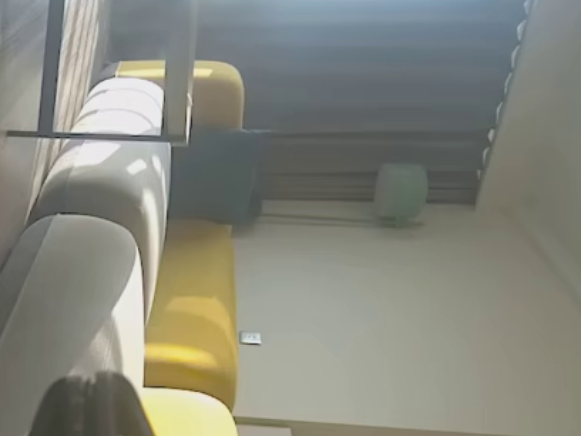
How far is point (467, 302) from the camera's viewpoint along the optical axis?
342.8 centimetres

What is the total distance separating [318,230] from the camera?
3885mm

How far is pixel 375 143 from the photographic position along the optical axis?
410.1 centimetres

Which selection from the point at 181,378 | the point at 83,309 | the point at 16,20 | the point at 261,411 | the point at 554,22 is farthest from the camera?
the point at 554,22

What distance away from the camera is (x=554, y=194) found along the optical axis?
13.240ft

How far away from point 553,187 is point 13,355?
3382mm

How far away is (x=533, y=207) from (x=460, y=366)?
1.529 metres

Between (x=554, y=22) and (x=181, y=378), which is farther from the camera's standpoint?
(x=554, y=22)

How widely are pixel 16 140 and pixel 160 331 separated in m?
0.824

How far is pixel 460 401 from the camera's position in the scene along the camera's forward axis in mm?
2773

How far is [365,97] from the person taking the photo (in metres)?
4.003

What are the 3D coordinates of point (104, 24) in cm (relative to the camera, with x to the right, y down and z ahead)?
(-75.8, -79.7, 285.5)

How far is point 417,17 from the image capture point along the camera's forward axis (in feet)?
12.727

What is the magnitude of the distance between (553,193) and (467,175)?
42.8cm

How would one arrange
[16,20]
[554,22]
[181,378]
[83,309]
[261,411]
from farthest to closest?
[554,22] > [261,411] > [181,378] > [16,20] > [83,309]

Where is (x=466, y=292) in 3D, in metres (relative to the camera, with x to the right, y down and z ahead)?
(0.786, 0.356, 3.522)

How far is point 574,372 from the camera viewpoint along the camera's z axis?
306.1 centimetres

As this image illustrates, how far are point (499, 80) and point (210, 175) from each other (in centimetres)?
177.9

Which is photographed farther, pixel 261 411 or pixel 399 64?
pixel 399 64

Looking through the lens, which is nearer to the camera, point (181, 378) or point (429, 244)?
point (181, 378)

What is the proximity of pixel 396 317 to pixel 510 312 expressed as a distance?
53.5 cm

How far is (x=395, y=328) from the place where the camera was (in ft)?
10.328

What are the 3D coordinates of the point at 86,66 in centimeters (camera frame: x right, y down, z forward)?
(-74.2, -56.4, 252.2)
